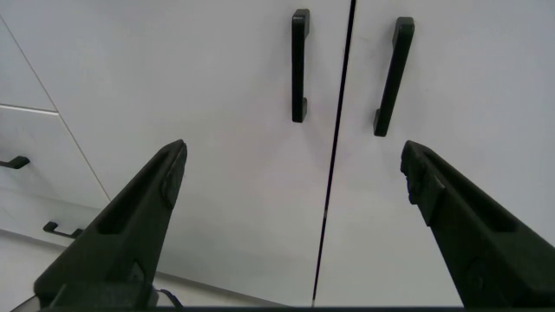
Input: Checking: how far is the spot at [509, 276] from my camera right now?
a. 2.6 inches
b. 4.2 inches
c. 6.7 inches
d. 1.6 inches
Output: a
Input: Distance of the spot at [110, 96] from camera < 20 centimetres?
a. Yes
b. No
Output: b
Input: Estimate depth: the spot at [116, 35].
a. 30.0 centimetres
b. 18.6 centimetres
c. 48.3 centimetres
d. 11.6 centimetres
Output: a
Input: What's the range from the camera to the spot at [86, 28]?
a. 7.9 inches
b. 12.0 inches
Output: b
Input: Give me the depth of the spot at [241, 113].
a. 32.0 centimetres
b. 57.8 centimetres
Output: a
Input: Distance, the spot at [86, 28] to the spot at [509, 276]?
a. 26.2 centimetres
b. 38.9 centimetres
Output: b
